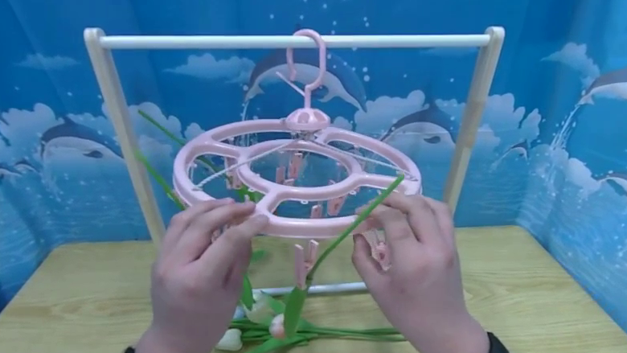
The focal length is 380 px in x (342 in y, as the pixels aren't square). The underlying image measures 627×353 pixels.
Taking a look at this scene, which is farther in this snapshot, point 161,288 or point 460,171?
point 460,171

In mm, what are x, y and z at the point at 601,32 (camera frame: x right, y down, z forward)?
(400, -220, 547)

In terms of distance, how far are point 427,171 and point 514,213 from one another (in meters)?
0.268

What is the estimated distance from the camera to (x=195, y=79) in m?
0.599

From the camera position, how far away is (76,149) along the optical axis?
636 mm

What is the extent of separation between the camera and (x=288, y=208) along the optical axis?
2.044 ft

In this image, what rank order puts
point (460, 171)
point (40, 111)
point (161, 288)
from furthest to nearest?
1. point (40, 111)
2. point (460, 171)
3. point (161, 288)

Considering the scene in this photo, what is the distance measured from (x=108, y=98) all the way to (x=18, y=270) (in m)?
0.502

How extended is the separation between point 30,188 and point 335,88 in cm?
57.1

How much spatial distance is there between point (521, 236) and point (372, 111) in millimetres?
472

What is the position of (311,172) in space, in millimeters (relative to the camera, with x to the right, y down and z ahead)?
(-3, -6, 697)

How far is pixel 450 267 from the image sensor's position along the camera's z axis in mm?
315

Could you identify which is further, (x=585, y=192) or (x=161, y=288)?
(x=585, y=192)

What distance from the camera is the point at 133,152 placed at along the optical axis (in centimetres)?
46.6

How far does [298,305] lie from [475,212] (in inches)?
21.70

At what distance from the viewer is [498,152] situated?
708 mm

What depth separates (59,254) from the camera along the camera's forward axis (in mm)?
736

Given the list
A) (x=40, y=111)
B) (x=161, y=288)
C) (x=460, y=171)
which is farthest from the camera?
(x=40, y=111)

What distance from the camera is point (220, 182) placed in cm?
57.0

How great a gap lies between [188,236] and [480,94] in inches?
14.65

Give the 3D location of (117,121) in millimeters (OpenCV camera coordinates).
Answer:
(-224, -68, 444)

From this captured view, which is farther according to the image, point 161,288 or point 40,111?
point 40,111

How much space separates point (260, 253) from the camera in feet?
2.357
